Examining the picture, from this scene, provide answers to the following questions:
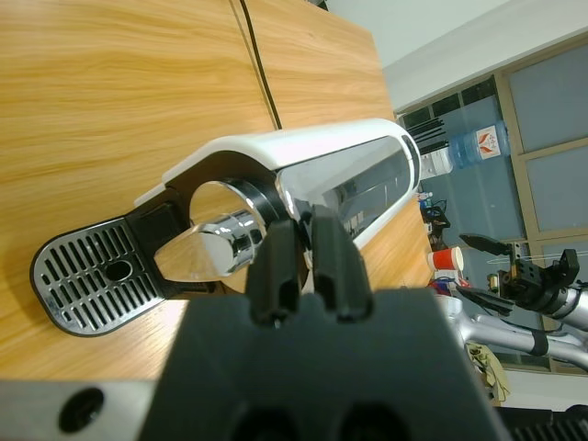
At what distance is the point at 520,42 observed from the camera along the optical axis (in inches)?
59.17

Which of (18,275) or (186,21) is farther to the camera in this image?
(186,21)

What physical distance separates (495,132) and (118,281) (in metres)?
2.132

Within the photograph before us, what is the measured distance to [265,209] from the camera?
127 millimetres

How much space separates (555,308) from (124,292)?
0.534 m

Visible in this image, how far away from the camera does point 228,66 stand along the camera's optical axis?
1.269 ft

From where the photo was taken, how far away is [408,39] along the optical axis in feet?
5.909

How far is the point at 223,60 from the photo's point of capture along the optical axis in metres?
0.382

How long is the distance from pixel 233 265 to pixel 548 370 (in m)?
3.046

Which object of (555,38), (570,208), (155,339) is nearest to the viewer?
(155,339)

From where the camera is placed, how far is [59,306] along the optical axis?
196 millimetres

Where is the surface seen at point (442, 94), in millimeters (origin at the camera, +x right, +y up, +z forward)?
(995, 1009, 1903)

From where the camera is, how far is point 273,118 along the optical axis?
0.442 meters

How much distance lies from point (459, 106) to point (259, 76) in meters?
1.988

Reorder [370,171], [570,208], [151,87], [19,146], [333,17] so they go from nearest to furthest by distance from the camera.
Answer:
[370,171] → [19,146] → [151,87] → [333,17] → [570,208]

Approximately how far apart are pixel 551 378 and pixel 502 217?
4.468 feet

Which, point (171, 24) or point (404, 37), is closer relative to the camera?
point (171, 24)

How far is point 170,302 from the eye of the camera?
0.282m

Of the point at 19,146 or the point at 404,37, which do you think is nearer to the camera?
the point at 19,146

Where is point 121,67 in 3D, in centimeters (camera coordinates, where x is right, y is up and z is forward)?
(-18.4, 17.6, 27.8)

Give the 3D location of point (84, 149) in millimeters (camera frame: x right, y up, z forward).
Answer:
(-194, 80, 244)

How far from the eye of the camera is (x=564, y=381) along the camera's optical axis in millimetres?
2013

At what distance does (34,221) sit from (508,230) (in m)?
2.421
